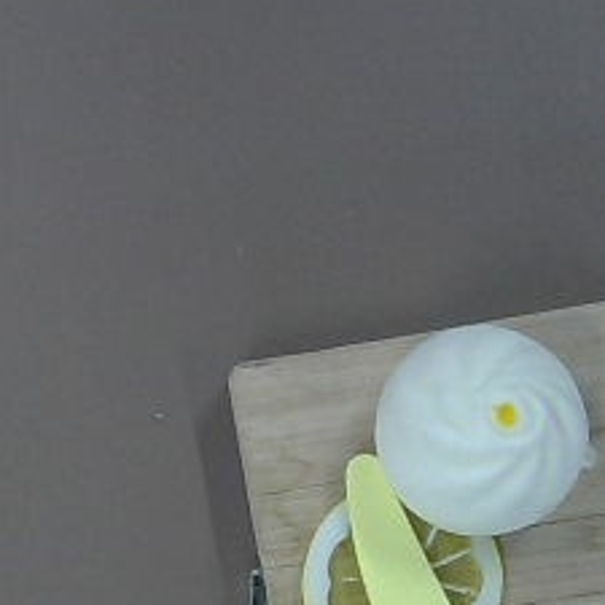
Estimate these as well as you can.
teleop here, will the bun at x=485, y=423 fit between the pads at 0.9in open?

No.

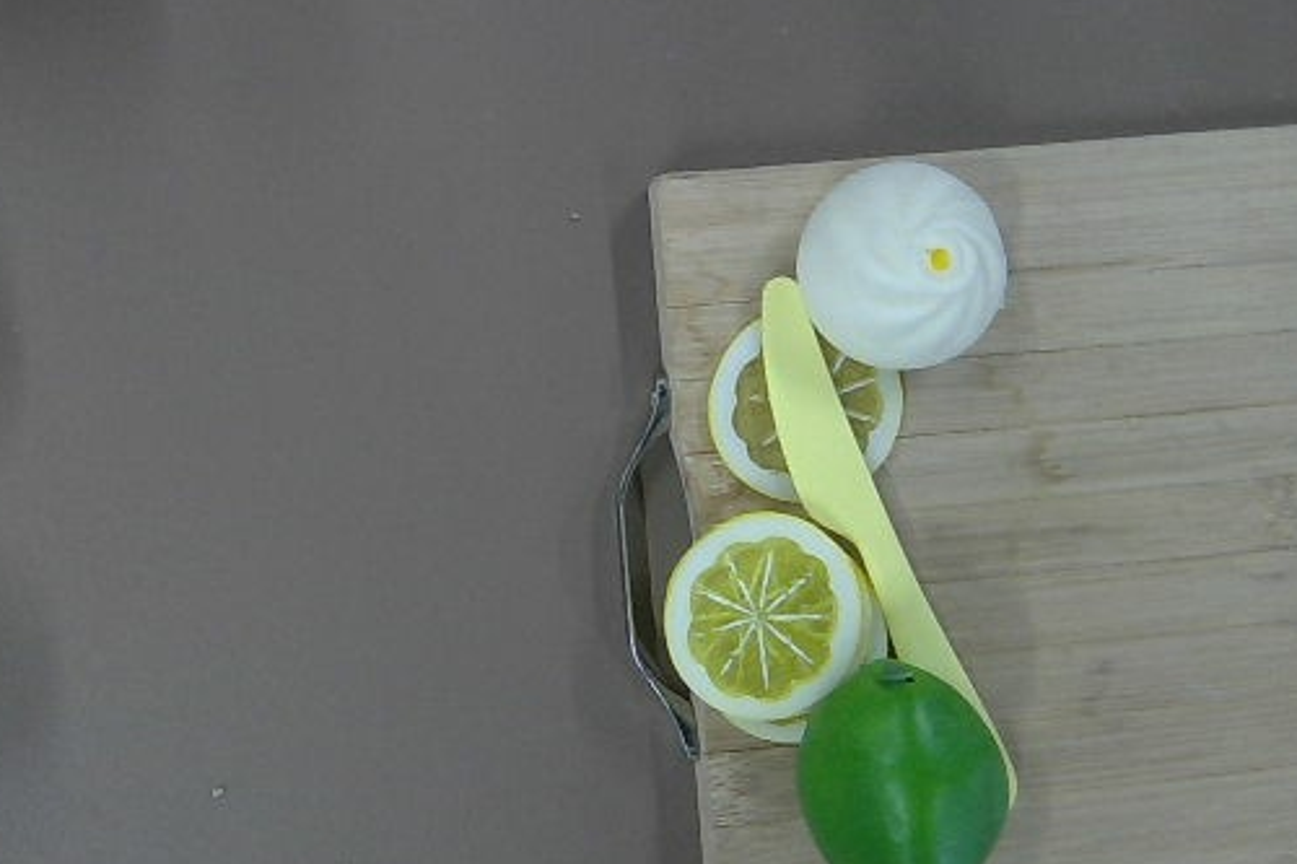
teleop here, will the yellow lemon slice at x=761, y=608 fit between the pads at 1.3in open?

No.

